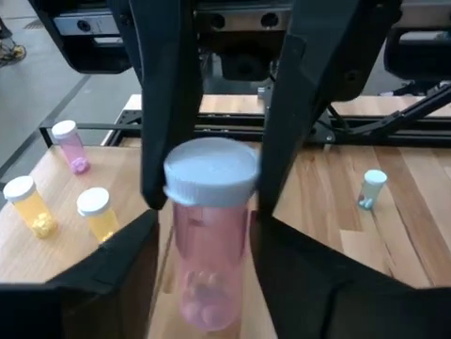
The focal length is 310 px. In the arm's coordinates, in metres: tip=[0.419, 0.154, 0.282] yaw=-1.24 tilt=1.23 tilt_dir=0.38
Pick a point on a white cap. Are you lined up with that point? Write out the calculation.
White cap: pixel (210, 165)
Spot straight below the gripper: (210, 225)
Gap right in the picture ≈ 0.002 m
Gap up in the picture ≈ 0.006 m
Picture right, in the arm's axes = (cos(yaw), sin(yaw)) = (cos(-1.24), sin(-1.24)) = (0.325, -0.946)
Picture up, in the arm's axes = (-sin(yaw), cos(yaw)) = (0.946, 0.325)
Move = gap right × picture right + gap up × picture up = 0.002 × (0.325, -0.946) + 0.006 × (0.946, 0.325) = (0.006, 0.000) m
New position = tip + move = (0.419, 0.154) + (0.006, 0.000) = (0.425, 0.154) m
Distance to move = √(0.006² + 0.000²) = 0.006 m
Lined up (within 0.02 m)? 0.006 < 0.02, so yes
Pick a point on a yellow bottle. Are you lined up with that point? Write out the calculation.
Yellow bottle: pixel (21, 193)
Spot straight below the gripper: (210, 225)
Gap right in the picture ≈ -0.163 m
Gap up in the picture ≈ 0.118 m
Picture right, in the arm's axes = (cos(yaw), sin(yaw)) = (cos(-1.24), sin(-1.24)) = (0.325, -0.946)
Picture up, in the arm's axes = (-sin(yaw), cos(yaw)) = (0.946, 0.325)
Move = gap right × picture right + gap up × picture up = -0.163 × (0.325, -0.946) + 0.118 × (0.946, 0.325) = (0.059, 0.193) m
New position = tip + move = (0.419, 0.154) + (0.059, 0.193) = (0.478, 0.347) m
Distance to move = √(0.059² + 0.193²) = 0.202 m
Lined up (within 0.02 m)? 0.202 ≥ 0.02, so no
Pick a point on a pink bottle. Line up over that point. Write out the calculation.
Pink bottle: pixel (64, 131)
Spot straight below the gripper: (210, 225)
Gap right in the picture ≈ -0.151 m
Gap up in the picture ≈ 0.209 m
Picture right, in the arm's axes = (cos(yaw), sin(yaw)) = (cos(-1.24), sin(-1.24)) = (0.325, -0.946)
Picture up, in the arm's axes = (-sin(yaw), cos(yaw)) = (0.946, 0.325)
Move = gap right × picture right + gap up × picture up = -0.151 × (0.325, -0.946) + 0.209 × (0.946, 0.325) = (0.149, 0.211) m
New position = tip + move = (0.419, 0.154) + (0.149, 0.211) = (0.568, 0.365) m
Distance to move = √(0.149² + 0.211²) = 0.258 m
Already lined up (within 0.02 m)? 0.258 ≥ 0.02, so no
